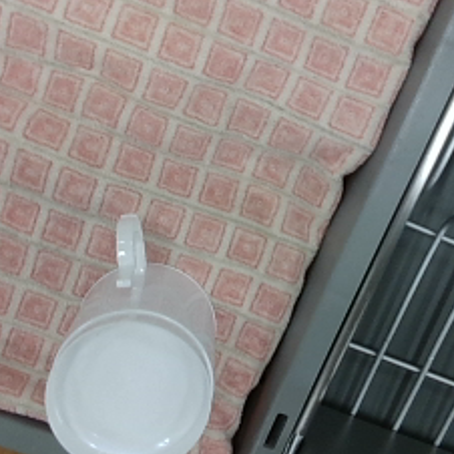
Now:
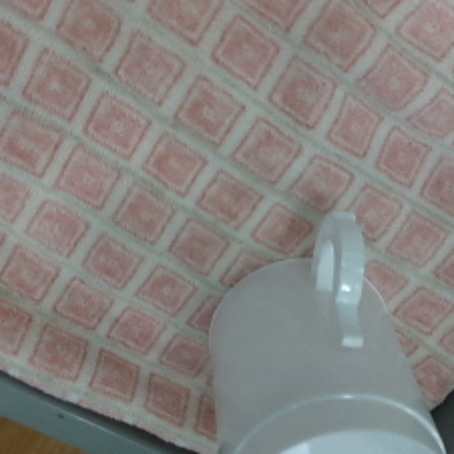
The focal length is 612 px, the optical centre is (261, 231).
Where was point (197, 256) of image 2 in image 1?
[52, 277]
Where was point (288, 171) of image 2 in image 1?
[92, 199]
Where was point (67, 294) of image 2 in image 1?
out of view
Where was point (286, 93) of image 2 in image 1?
[79, 148]
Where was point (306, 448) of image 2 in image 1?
[84, 349]
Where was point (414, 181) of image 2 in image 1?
[192, 192]
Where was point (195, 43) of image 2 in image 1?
[11, 129]
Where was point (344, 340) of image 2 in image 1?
[117, 282]
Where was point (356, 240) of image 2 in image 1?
[130, 226]
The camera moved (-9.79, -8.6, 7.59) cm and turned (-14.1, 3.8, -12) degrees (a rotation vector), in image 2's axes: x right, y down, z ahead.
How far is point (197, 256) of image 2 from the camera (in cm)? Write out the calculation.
Same point in image 1: (52, 277)
Lens distortion: small
Corrected for the turn = (52, 277) rotated by (14.1, -3.8, 12) degrees = (12, 74)
Parallax in x = 12 - 197 = -185 px
Pixels from centre = 12 - 261 = -249 px
Depth = (focal length · move right - pixels from centre · move ahead) / parallax = (612 · (-9.79) - (-249) · 7.59) / (-185) = (-5991.48 - (-1889.91)) / (-185) = -4101.57 / (-185) = 22.2 cm
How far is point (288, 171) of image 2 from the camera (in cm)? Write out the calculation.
Same point in image 1: (92, 199)
Lens distortion: small
Corrected for the turn = (92, 199) rotated by (14.1, -3.8, 12) degrees = (65, -1)
Parallax in x = 65 - 288 = -223 px
Pixels from centre = 65 - 261 = -196 px
Depth = (focal length · move right - pixels from centre · move ahead) / parallax = (612 · (-9.79) - (-196) · 7.59) / (-223) = (-5991.48 - (-1487.64)) / (-223) = -4503.84 / (-223) = 20.2 cm
